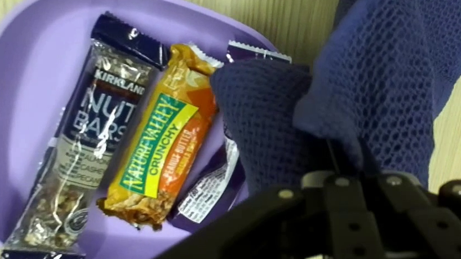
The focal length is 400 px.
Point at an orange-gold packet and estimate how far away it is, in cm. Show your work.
Position in the image: (161, 149)
Endpoints: (126, 221), (205, 55)
Apparent size = sqrt((205 - 126)^2 + (221 - 55)^2) = 184 px
Real size ≈ 11.8 cm
Distance = focal length * real size / apparent size = 400 * 11.8 / 184 = 25.7 cm
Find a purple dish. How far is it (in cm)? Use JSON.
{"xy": [38, 44], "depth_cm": 23.6}
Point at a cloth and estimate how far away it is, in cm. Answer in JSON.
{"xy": [414, 51], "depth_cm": 17.6}
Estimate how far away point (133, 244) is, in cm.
28.1
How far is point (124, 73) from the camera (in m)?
0.238
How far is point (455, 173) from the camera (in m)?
0.375
